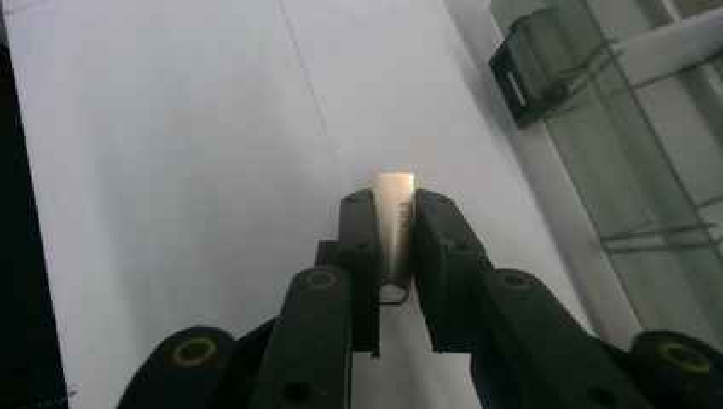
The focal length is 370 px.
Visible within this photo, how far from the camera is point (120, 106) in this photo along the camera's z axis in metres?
0.138

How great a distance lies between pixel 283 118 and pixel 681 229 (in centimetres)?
11.9

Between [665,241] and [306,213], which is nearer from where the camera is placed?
[665,241]

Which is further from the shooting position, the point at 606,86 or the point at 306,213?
the point at 306,213

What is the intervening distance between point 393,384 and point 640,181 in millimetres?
90

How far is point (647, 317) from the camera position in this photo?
0.110m

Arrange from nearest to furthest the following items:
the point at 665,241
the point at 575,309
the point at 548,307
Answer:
the point at 548,307 → the point at 665,241 → the point at 575,309

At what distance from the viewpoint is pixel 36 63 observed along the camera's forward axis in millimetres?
142

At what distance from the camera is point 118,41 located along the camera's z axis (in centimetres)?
14.3

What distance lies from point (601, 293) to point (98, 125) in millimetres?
186

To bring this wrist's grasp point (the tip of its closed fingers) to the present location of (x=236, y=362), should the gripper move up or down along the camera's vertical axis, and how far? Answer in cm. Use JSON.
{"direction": "down", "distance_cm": 1.7}

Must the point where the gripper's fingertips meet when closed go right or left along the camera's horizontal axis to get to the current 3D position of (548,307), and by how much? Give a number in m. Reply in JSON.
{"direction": "right", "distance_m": 0.023}

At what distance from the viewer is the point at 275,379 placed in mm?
49

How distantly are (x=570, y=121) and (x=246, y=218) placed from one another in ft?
0.383

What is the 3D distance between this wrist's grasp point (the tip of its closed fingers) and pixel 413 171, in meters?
0.028

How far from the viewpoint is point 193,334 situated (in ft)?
0.197

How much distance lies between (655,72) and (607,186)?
4.9cm

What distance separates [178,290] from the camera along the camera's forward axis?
4.92 inches

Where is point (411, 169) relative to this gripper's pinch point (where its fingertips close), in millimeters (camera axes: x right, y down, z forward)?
(9, -21, 16)

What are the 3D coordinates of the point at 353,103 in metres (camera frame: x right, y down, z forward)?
(-0.002, -0.037, 0.134)

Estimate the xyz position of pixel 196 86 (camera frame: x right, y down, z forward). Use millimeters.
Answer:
(-61, -45, 138)

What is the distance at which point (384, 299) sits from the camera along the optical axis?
96 mm

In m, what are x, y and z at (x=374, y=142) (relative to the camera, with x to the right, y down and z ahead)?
(0.005, -0.022, 0.131)

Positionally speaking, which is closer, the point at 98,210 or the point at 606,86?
the point at 606,86

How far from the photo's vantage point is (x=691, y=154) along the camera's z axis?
0.408ft

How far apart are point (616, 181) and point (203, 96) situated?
0.138 metres

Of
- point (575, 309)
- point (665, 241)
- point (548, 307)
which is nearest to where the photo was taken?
point (548, 307)
